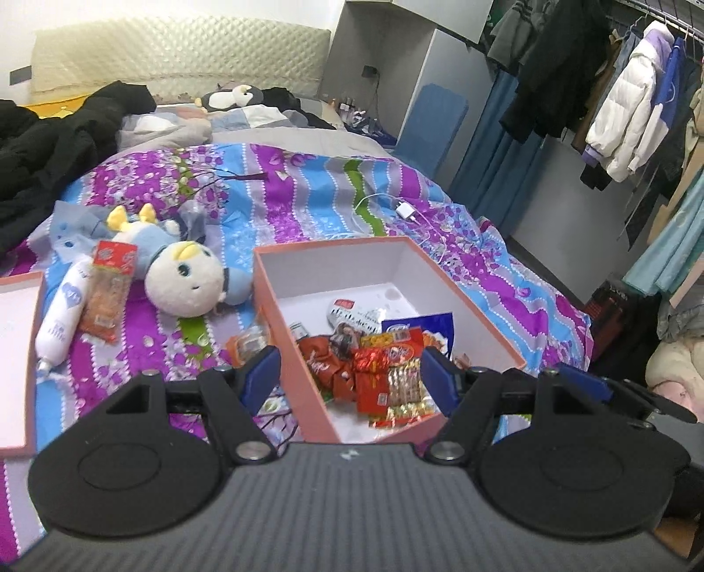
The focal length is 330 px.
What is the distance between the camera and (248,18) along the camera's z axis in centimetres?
138.9

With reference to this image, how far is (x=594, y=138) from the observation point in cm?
90.0

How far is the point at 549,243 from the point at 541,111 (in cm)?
125.9

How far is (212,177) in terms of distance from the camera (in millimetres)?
681

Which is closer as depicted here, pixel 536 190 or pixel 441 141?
pixel 441 141

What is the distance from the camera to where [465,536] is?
0.037 m

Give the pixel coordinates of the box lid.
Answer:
(17,348)

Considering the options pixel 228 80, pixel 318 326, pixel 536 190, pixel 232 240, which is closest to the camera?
pixel 318 326

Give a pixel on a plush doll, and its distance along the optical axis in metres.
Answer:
[185,277], 0.452 metres

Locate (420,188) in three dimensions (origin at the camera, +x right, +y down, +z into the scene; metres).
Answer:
(0.223, -0.284, 1.027)

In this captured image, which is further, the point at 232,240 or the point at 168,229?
the point at 232,240

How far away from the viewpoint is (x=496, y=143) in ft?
7.274

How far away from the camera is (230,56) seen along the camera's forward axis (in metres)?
1.495

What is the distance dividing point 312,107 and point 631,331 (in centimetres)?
211.8

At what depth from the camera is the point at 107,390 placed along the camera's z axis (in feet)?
1.112

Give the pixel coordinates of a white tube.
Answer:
(64, 313)

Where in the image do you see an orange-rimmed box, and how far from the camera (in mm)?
[334,249], 586 mm

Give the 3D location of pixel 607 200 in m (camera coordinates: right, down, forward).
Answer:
(1.716, -0.508, 1.668)

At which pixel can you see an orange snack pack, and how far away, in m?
(109, 291), 0.422 m

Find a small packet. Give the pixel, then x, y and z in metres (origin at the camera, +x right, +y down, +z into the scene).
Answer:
(247, 344), at (-0.142, 0.092, 0.427)

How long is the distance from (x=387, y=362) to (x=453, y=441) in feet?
1.376

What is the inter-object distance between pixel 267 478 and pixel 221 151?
833mm

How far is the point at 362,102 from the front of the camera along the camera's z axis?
7.038ft
